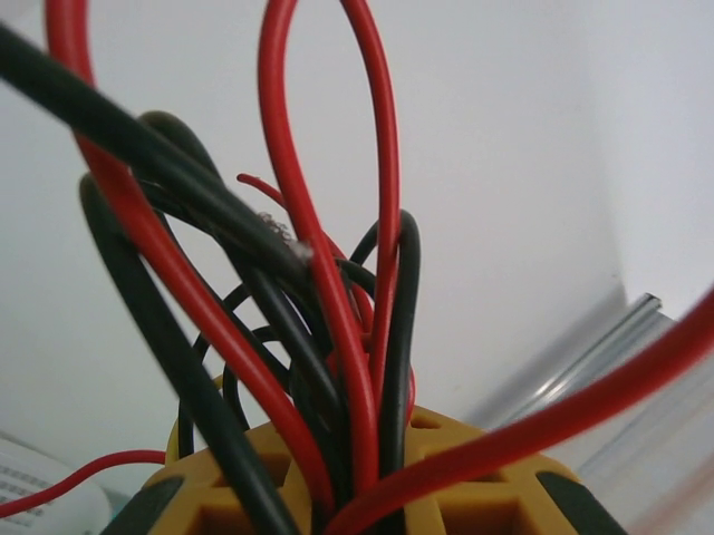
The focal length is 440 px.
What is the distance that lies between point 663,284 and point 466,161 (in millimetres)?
653

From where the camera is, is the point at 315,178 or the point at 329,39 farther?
the point at 315,178

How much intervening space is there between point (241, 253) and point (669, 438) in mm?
900

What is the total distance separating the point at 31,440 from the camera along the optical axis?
555mm

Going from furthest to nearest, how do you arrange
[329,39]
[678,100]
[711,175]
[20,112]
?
[711,175] → [678,100] → [329,39] → [20,112]

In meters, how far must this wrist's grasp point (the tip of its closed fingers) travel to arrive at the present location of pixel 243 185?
0.473

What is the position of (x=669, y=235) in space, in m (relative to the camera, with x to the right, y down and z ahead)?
(0.667, -0.061, 0.904)

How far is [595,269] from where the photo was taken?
859mm

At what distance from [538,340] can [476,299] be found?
218 mm

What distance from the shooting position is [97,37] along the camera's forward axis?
0.419 m

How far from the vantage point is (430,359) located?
0.781m

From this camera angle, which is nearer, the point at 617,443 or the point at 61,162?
the point at 61,162

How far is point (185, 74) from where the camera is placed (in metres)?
0.458

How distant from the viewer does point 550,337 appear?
891 millimetres

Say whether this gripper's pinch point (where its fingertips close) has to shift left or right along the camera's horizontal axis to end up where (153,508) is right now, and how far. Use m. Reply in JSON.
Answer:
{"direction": "left", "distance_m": 0.027}

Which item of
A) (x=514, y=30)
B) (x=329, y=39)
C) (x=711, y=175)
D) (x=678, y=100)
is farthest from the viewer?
(x=711, y=175)

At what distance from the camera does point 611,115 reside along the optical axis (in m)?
0.711

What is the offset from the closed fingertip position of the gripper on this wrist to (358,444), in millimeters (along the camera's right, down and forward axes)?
(0, -7, -28)

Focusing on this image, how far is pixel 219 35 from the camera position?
1.494ft

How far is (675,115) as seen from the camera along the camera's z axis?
761mm

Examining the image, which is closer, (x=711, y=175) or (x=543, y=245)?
(x=543, y=245)

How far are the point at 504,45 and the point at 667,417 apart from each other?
2.201 feet

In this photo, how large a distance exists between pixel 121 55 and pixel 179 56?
0.055 m

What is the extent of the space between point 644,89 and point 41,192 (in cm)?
87.7

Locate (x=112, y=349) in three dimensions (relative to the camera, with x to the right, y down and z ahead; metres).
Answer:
(-0.303, 0.107, 0.544)

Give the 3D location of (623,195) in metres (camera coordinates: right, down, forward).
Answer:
(0.503, -0.129, 0.801)

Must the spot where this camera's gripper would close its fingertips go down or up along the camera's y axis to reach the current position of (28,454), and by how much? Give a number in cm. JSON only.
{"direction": "down", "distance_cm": 16.9}
